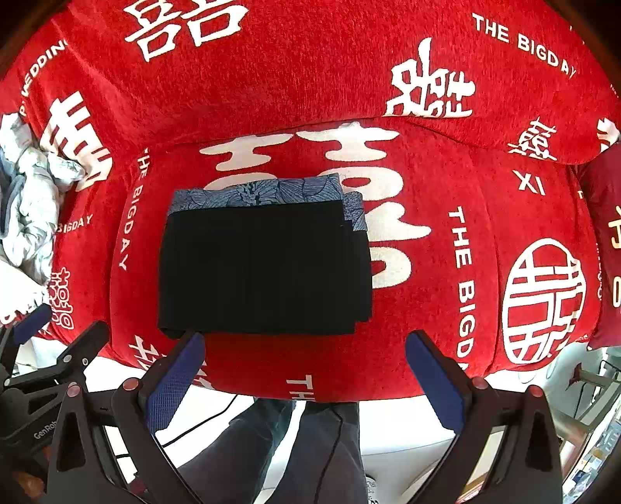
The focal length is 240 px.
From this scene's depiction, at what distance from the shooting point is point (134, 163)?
0.43 metres

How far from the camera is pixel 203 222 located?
0.962 ft

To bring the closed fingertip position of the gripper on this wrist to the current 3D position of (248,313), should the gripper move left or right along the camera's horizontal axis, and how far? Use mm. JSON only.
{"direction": "left", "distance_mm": 69}

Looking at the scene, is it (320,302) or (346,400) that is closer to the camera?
(320,302)

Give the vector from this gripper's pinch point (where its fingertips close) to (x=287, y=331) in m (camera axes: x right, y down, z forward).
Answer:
(-0.022, 0.043, 0.141)

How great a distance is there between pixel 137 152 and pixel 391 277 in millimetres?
632

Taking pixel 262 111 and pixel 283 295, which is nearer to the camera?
pixel 283 295

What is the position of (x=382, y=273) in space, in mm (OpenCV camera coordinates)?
(113, 15, 335)

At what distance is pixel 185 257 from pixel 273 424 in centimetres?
46.1

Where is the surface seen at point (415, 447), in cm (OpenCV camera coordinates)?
(50.5, 84.1, 75.2)

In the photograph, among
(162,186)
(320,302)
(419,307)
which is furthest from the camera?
(162,186)

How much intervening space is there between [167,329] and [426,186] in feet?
1.56

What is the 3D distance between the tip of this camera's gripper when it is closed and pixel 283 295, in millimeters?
147

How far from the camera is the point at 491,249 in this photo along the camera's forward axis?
342mm

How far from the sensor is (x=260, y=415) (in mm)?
502

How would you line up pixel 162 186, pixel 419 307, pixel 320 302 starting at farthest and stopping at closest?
1. pixel 162 186
2. pixel 419 307
3. pixel 320 302

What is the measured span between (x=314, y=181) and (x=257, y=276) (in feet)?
0.45

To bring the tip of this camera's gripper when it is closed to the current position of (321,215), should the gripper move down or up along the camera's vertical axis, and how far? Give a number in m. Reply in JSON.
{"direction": "up", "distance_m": 0.094}

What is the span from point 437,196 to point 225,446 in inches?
23.81

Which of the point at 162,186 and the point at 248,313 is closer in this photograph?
the point at 248,313

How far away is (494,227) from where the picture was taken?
1.166 ft

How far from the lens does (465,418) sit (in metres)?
0.05

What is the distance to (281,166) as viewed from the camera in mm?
386

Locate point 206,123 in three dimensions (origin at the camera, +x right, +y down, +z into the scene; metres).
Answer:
(-0.191, -0.272, 0.376)

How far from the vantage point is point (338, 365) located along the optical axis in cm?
33.6

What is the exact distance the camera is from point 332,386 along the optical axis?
1.129ft

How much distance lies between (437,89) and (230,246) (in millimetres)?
436
